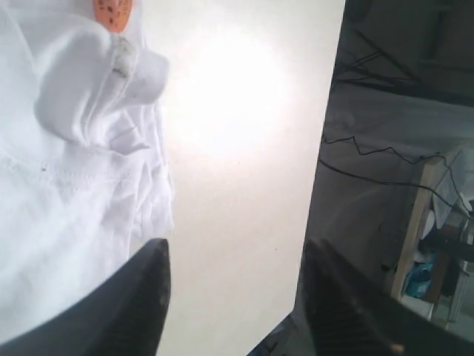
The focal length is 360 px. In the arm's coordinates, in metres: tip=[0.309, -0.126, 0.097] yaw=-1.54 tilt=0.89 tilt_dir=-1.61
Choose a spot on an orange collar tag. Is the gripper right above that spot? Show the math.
Orange collar tag: at (112, 11)
Spot straight below the gripper: (60, 167)
Offset right in the image ~ 0.037 m
Offset up in the image ~ 0.072 m
Image right, in the arm's axes = (cos(yaw), sin(yaw)) = (cos(-1.54), sin(-1.54)) = (0.031, -1.000)
Image up, in the arm's axes = (-sin(yaw), cos(yaw)) = (1.000, 0.031)
Move = offset right * image right + offset up * image up = 0.037 * (0.031, -1.000) + 0.072 * (1.000, 0.031) = (0.073, -0.035) m
Goal = tip + move = (0.309, -0.126) + (0.073, -0.035) = (0.382, -0.161) m
Length of the move = sqrt(0.073**2 + (-0.035)**2) = 0.081 m
Lined up (within 0.02 m)? 0.081 >= 0.02, so no
